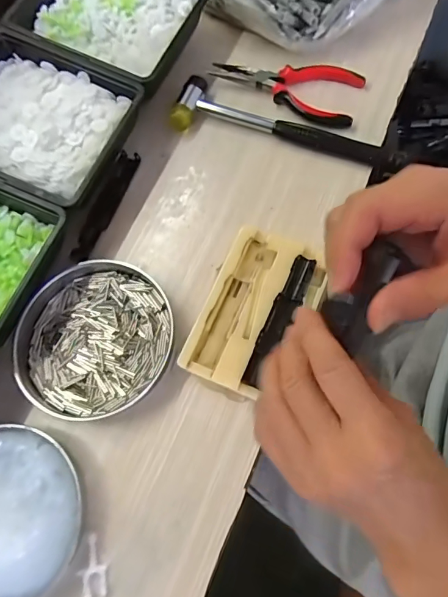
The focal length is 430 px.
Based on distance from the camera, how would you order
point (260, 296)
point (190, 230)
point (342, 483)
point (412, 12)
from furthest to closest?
1. point (412, 12)
2. point (190, 230)
3. point (260, 296)
4. point (342, 483)

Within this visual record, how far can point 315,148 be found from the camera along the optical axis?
0.420 meters

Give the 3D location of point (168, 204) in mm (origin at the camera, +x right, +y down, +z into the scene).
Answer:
(-54, -94, 430)

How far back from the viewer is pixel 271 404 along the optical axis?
0.242m

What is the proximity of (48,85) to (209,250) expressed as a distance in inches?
8.76

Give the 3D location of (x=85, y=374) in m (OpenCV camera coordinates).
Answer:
(-0.119, 0.065, 0.379)

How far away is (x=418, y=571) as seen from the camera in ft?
0.750

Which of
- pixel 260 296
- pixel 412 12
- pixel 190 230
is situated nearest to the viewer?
pixel 260 296

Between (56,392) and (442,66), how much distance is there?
0.678 metres

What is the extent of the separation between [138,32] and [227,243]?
0.815 feet

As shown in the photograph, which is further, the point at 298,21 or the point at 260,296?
the point at 298,21

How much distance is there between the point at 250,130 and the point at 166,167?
0.310 ft

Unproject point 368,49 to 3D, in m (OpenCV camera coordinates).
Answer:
(0.156, -0.268, 0.452)

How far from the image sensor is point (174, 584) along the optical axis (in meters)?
0.320

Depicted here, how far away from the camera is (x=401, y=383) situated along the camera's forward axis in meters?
0.407

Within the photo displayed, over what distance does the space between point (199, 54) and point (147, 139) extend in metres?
0.123

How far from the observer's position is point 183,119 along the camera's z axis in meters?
0.444

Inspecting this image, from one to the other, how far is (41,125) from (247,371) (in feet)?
0.956

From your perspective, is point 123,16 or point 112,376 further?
point 123,16

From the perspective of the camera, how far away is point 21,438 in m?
0.355

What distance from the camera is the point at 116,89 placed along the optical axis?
0.421 metres

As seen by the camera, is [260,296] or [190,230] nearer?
[260,296]

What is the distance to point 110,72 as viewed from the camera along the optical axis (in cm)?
41.9
